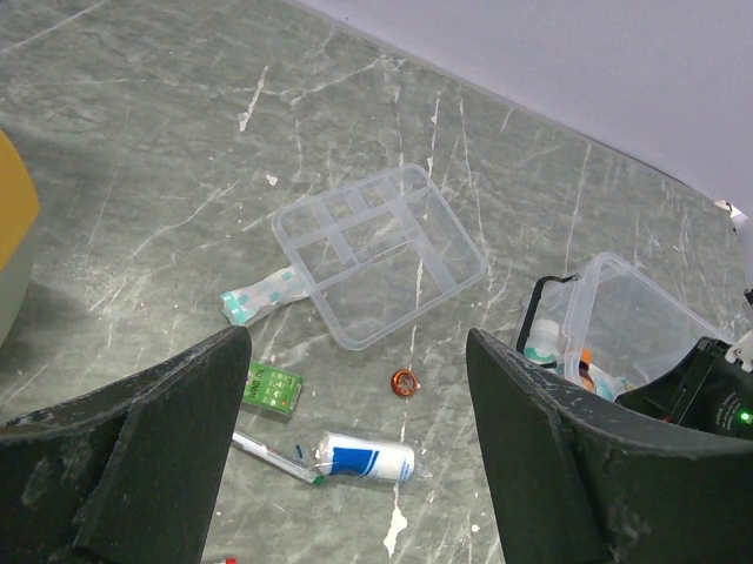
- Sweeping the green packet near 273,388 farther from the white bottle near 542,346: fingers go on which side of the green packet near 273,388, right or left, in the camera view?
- right
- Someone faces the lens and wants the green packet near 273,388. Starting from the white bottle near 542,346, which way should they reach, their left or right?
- right
